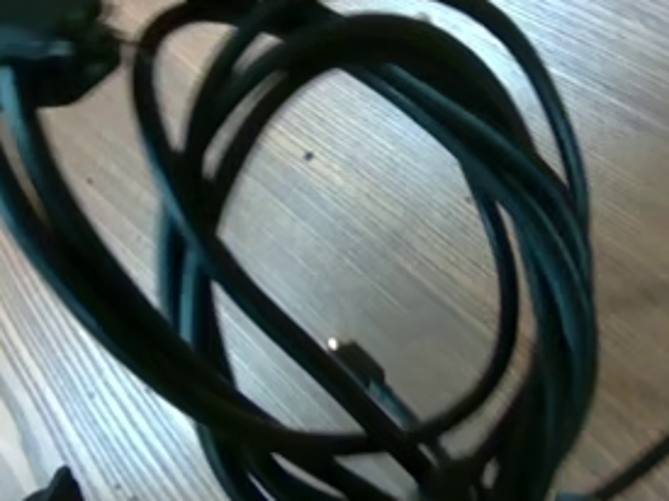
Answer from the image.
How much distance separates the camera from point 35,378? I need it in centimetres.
49.3 centimeters.
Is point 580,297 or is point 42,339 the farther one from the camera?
Point 42,339.
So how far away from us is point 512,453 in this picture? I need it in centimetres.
15.7 centimeters.
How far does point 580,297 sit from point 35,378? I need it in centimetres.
41.5 centimeters.
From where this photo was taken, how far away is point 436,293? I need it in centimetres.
35.1 centimeters.
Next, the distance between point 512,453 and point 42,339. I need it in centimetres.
40.1 centimeters.
